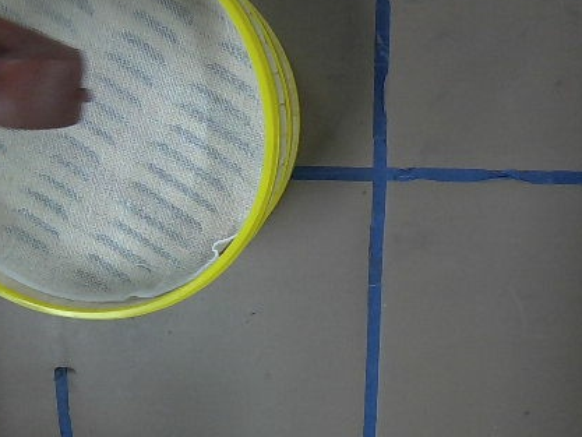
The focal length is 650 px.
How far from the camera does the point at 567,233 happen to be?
46.1cm

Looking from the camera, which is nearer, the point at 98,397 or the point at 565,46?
the point at 565,46

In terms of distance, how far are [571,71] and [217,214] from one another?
26.3 centimetres

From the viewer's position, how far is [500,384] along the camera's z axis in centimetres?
48.6

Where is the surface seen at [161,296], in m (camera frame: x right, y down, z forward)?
(-0.074, 0.045, 0.377)

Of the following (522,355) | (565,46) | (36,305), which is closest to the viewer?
(36,305)

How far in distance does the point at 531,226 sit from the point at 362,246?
124 millimetres

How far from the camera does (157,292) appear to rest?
0.387 m

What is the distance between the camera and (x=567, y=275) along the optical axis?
1.530ft

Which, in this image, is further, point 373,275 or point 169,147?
point 373,275

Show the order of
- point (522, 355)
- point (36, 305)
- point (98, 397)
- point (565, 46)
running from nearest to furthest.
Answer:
point (36, 305)
point (565, 46)
point (522, 355)
point (98, 397)

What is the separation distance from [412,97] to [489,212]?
100mm

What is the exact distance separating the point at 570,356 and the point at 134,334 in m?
0.335

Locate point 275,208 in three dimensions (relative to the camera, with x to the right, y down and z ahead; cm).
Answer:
(-1.1, -0.7, 47.9)

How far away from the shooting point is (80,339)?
0.513 m

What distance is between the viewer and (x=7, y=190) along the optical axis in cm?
40.4

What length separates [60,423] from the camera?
0.527m

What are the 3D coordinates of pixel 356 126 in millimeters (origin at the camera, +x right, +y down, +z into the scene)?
(47, -65, 463)

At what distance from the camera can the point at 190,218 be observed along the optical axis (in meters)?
0.396

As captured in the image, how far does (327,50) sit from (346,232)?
128 millimetres

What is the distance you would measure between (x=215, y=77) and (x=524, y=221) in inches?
9.53

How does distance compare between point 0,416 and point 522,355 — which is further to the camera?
point 0,416

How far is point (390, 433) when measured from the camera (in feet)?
1.644
